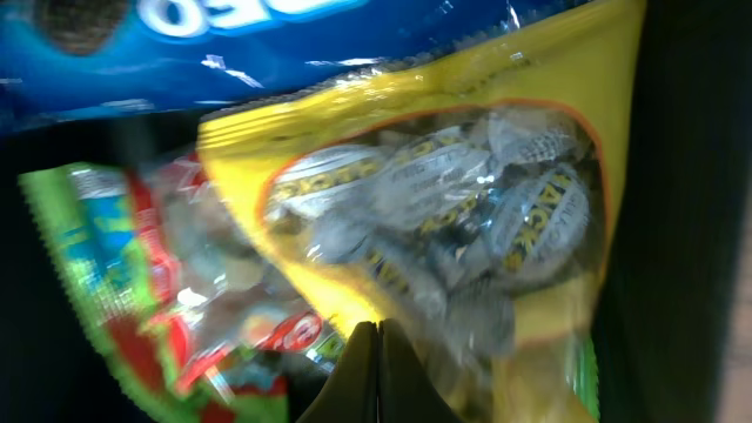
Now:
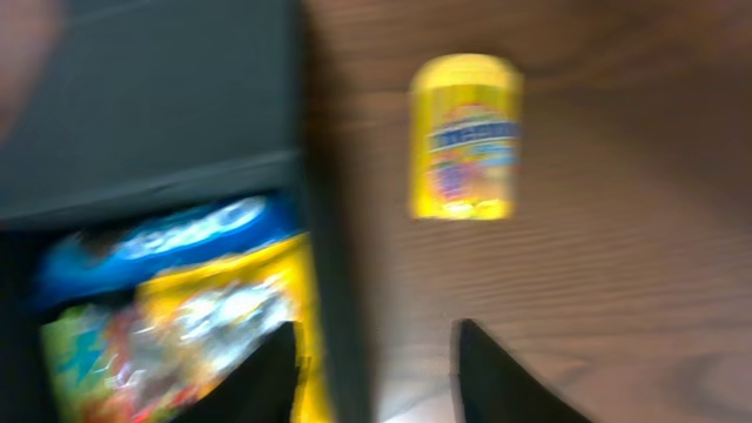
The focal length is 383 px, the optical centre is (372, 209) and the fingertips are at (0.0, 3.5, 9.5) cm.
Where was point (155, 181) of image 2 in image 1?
out of view
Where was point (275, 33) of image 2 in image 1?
out of view
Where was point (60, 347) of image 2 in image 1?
[59, 215]
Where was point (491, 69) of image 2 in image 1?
out of view
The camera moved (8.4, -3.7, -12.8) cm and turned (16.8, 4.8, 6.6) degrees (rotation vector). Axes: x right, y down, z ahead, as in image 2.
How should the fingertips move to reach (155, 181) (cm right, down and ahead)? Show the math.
Same point in image 1: out of view, so can't triangulate
Depth by eye ~ 20.1 cm
Right of the camera = (x - centre x) * depth / focal length = (155 - 372) * 20.1 / 383 = -11.4 cm
Down from the camera = (y - centre y) * depth / focal length = (181 - 209) * 20.1 / 383 = -1.5 cm
Offset = (right, down, depth) - fingertips = (-11.4, -1.5, 20.1) - (0.0, 3.5, 9.5) = (-11.4, -5.0, 10.6) cm
Is that point where the fingertips would close? no
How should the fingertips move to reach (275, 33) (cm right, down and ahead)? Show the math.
Same point in image 1: out of view, so can't triangulate
Depth by eye ~ 24.0 cm
Right of the camera = (x - centre x) * depth / focal length = (275 - 372) * 24.0 / 383 = -6.1 cm
Down from the camera = (y - centre y) * depth / focal length = (33 - 209) * 24.0 / 383 = -11.0 cm
Offset = (right, down, depth) - fingertips = (-6.1, -11.0, 24.0) - (0.0, 3.5, 9.5) = (-6.1, -14.5, 14.5) cm
Is that point where the fingertips would close? no
